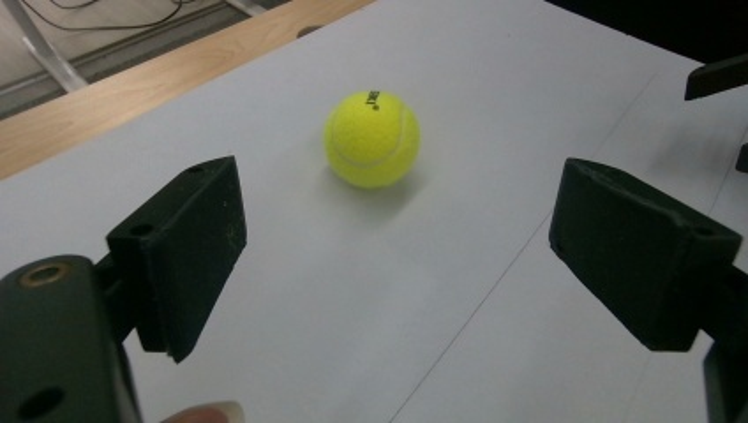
Is the yellow tennis ball small enough across to fit a 9 centimeters opening? Answer yes or no. yes
